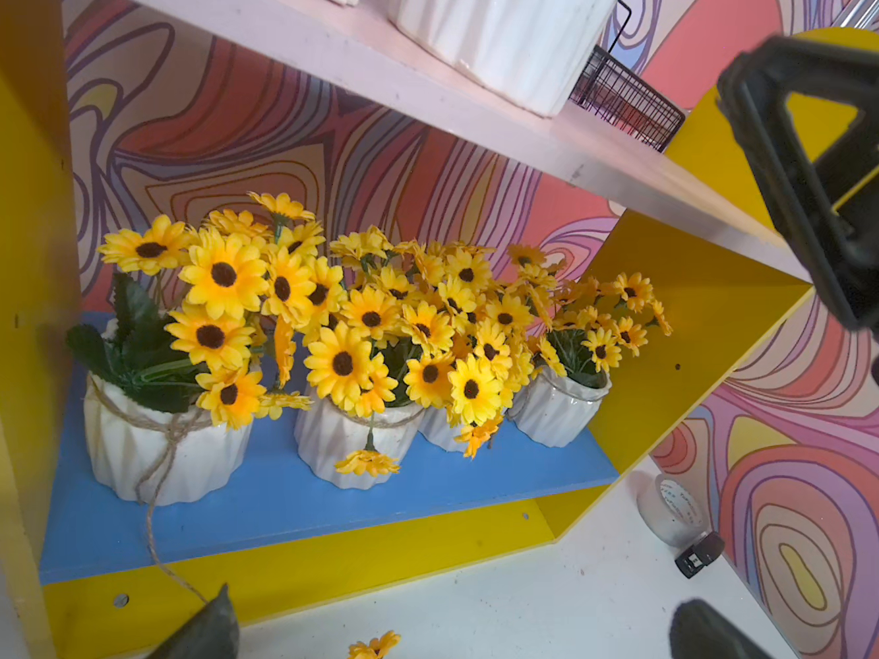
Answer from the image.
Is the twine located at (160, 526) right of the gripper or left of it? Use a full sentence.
Relative to the end effector, the twine located at (160, 526) falls on the left.

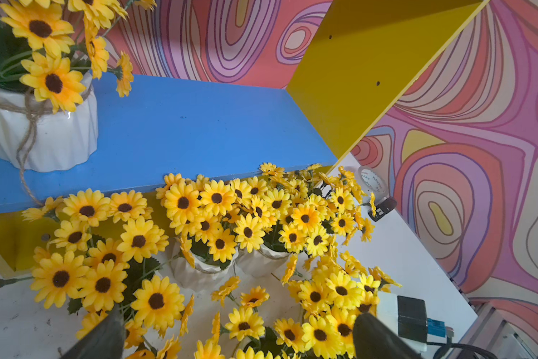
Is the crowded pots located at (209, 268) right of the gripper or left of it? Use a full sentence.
Relative to the end effector, the crowded pots located at (209, 268) falls on the left.

